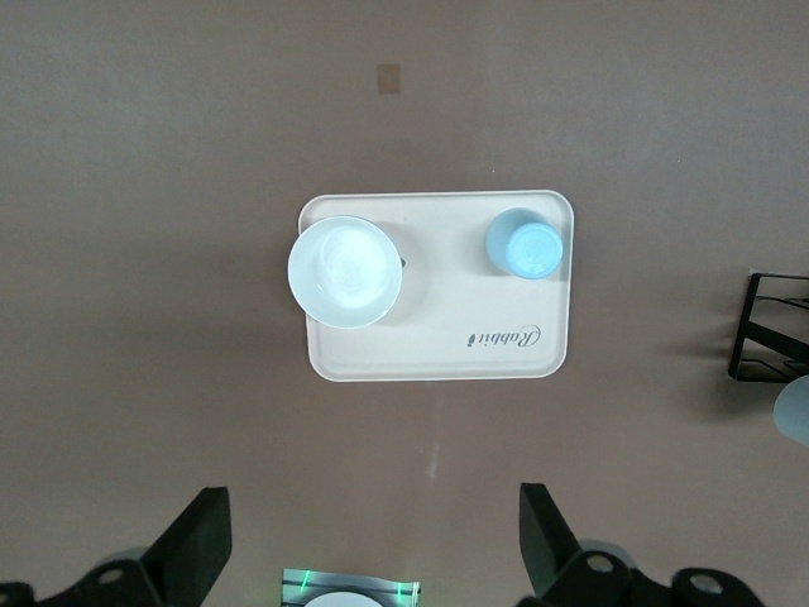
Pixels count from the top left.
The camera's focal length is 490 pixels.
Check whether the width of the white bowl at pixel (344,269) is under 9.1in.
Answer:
Yes
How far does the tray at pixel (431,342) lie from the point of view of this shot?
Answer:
23.2in
